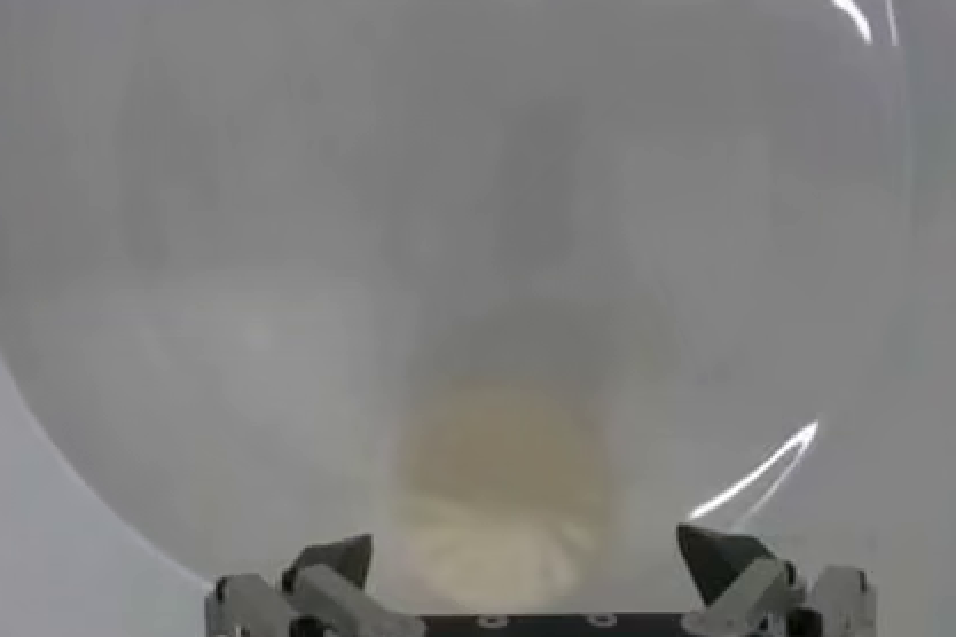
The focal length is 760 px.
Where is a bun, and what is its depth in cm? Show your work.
Position in the image: (505, 493)
Endpoints: (404, 497), (610, 497)
Apparent size = 610 - 404 = 206 px
Real size ≈ 8.3 cm
Distance from the camera = focal length × real size / apparent size = 760 × 8.3 / 206 = 30.6 cm
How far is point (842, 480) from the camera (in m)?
0.330
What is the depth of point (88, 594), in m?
0.262
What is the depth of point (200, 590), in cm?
27.1
